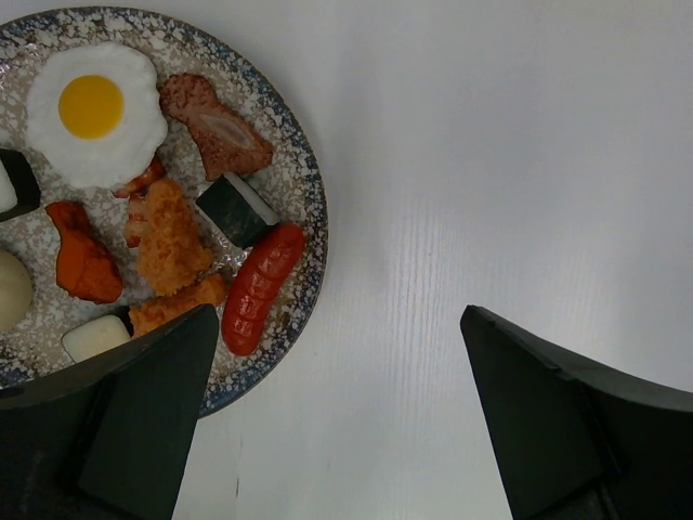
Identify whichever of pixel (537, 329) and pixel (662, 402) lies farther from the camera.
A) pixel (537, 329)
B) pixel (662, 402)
A
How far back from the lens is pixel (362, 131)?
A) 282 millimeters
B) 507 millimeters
A
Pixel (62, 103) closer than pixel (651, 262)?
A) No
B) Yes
B
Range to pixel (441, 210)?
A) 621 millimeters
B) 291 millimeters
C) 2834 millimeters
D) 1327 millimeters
B
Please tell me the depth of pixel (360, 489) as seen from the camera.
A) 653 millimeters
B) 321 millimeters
B
